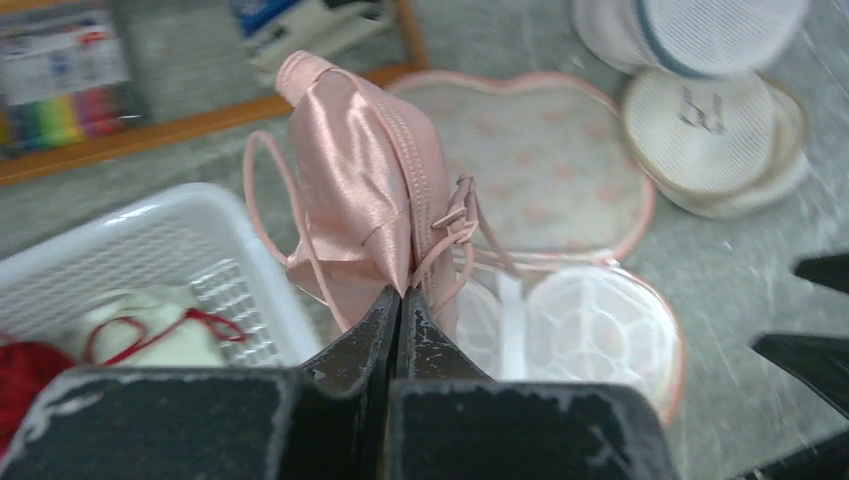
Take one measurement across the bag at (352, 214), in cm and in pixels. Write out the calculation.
Physical size ≈ 7.7 cm
Edges: (290, 279), (434, 130)
Size in the image = √((434 − 290)² + (279 − 130)²) = 207 px
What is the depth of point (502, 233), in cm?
43.2
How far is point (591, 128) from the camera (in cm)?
45.6
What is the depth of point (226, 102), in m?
0.423
